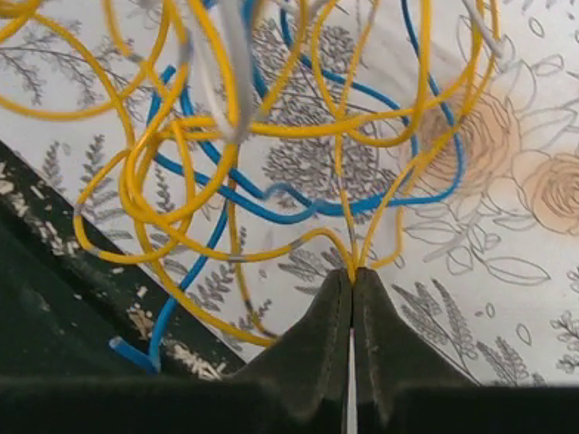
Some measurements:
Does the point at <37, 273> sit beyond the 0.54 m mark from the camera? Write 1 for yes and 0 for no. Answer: 0
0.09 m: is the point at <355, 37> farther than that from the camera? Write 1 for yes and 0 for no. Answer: 1
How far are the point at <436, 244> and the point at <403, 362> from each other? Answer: 0.113 m
